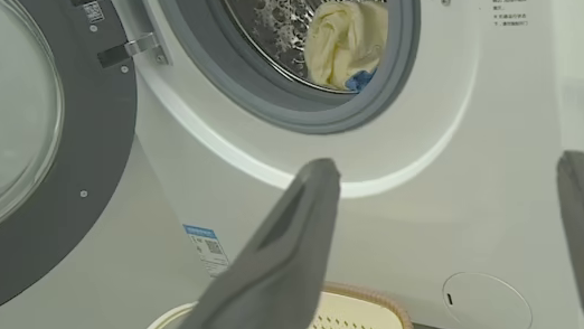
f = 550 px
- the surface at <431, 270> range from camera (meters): 0.624
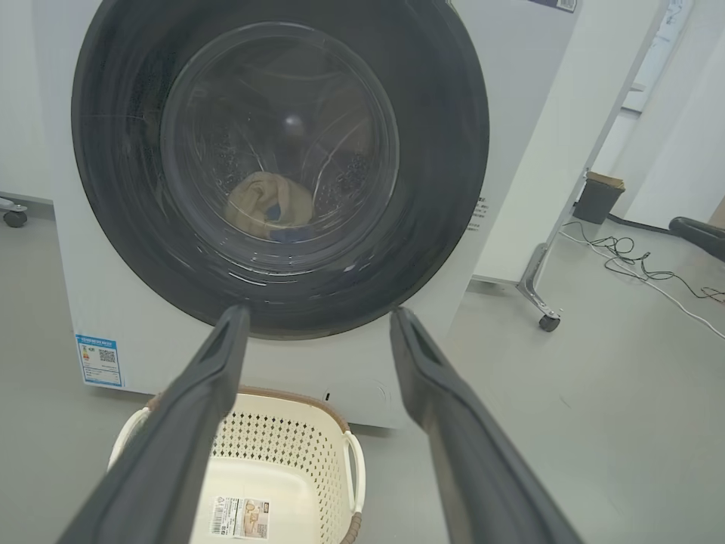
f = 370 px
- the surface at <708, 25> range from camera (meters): 2.855
